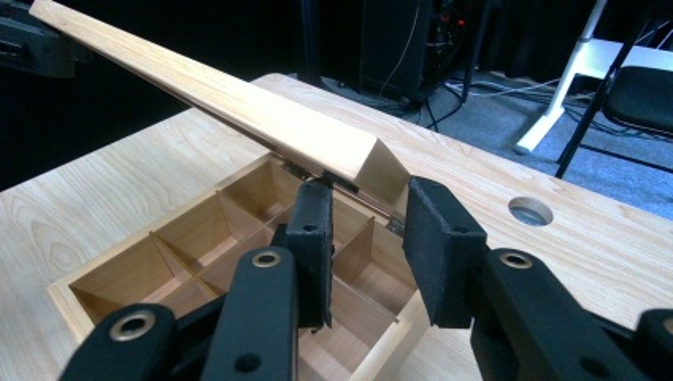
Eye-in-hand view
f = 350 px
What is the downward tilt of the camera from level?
42°.

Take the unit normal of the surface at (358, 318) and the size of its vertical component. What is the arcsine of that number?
0°.

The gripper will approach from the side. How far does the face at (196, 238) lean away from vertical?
0°.

